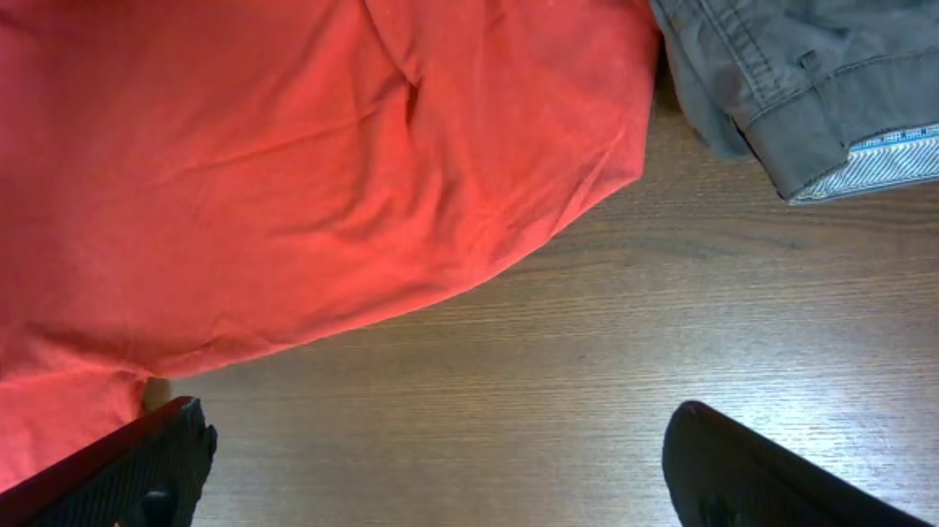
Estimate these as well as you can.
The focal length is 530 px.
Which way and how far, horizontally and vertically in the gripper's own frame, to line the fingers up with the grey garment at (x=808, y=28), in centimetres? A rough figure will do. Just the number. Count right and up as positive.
[16, 6]
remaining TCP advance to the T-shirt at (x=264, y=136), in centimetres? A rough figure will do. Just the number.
26
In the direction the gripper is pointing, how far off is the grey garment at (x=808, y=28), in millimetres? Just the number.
170
